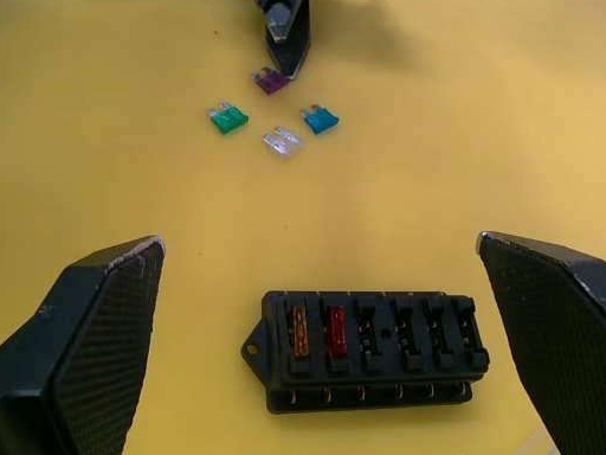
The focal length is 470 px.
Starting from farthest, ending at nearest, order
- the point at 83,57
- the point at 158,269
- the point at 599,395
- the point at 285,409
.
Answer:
the point at 83,57 > the point at 285,409 > the point at 158,269 > the point at 599,395

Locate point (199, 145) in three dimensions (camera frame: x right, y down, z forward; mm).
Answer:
(-54, -43, 238)

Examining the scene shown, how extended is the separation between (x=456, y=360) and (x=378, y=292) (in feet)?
0.14

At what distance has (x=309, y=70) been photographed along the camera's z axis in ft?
0.93

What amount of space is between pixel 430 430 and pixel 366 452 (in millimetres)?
30

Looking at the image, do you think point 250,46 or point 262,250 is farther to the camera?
point 250,46

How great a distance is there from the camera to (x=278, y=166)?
24.5cm

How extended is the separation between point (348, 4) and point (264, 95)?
114 mm

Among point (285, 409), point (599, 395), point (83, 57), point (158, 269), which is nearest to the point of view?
point (599, 395)

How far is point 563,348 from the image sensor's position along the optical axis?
0.255 ft

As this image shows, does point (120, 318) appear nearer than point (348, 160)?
Yes

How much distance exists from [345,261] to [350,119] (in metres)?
0.09

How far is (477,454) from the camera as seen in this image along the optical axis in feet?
0.66

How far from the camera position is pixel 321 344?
0.603 ft

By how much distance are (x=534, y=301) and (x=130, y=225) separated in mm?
171

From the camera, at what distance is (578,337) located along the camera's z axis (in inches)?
2.90

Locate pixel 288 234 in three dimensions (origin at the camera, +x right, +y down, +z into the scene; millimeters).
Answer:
(-7, 3, 228)

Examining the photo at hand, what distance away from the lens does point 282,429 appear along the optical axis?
0.611 feet

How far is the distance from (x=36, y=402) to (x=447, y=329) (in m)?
0.17

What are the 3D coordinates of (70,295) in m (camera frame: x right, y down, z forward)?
(-0.035, 0.010, 0.068)

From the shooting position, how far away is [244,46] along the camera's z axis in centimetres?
27.8

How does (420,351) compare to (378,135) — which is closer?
(420,351)

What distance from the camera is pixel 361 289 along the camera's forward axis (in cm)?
22.5
